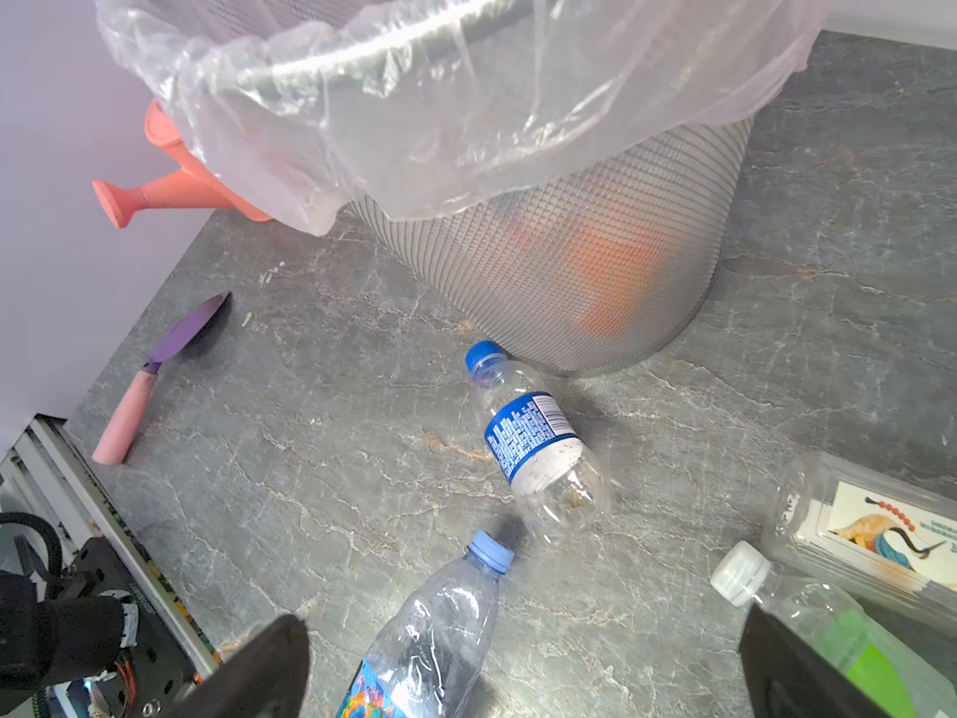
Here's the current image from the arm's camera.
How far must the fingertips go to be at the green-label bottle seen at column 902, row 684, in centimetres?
22.6 cm in a straight line.

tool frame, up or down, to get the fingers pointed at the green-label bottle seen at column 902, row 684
Move down.

